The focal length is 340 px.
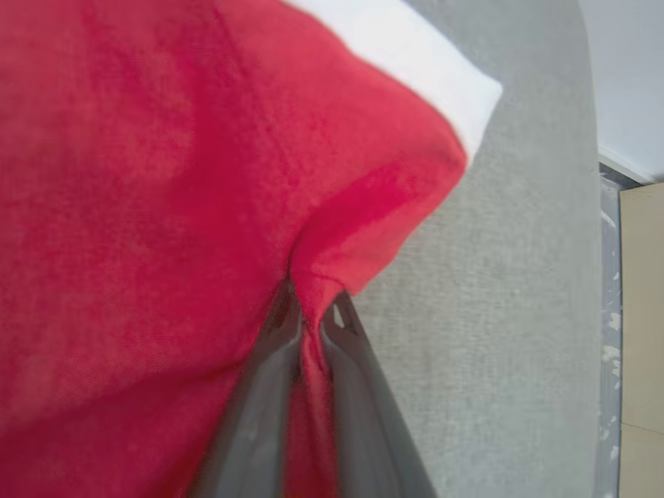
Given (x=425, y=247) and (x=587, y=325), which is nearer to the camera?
(x=425, y=247)

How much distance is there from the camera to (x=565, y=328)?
0.192 metres

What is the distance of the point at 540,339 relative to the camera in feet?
0.597

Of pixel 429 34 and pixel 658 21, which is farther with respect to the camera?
pixel 658 21

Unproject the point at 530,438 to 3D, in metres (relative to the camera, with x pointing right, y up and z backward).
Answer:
(0.106, -0.101, -0.171)

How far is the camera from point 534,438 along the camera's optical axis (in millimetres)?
172

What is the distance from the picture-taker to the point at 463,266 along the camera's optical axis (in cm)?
15.9

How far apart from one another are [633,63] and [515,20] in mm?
476

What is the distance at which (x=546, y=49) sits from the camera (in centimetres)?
22.1

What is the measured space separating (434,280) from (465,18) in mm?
135

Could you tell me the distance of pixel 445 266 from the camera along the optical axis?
153mm

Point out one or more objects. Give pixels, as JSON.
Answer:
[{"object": "white band", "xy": [427, 77]}, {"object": "garment", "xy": [88, 208]}]

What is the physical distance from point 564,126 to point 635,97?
1.734 ft

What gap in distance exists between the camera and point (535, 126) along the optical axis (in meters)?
0.200

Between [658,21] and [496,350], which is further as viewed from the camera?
[658,21]

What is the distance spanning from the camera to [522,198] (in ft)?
0.610

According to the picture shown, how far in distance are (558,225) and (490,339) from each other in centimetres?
8.9

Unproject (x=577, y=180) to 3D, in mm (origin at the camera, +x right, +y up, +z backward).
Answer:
(155, 44, -215)
